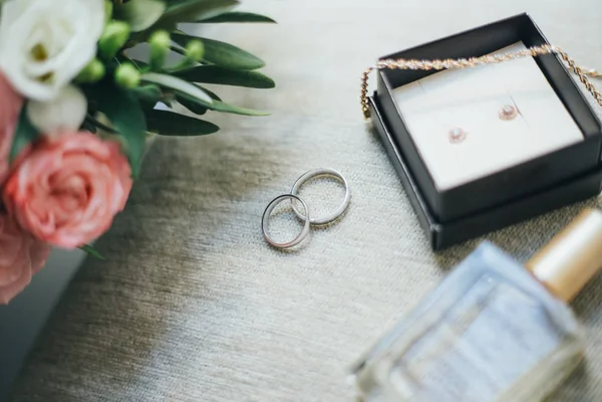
Guess how far the pink rose at column 69, row 188 is from the lens. In inches, please.

12.4 inches.

Guess how far the wedding ring at column 319, row 174 is from the lens. In inches, please.

15.2 inches.

Guess how far the white box insert is from the lens. In inches, please.

14.3 inches.

Guess how far the green leaf at column 226, row 76 is from the lens. In inches, please.

15.0 inches.

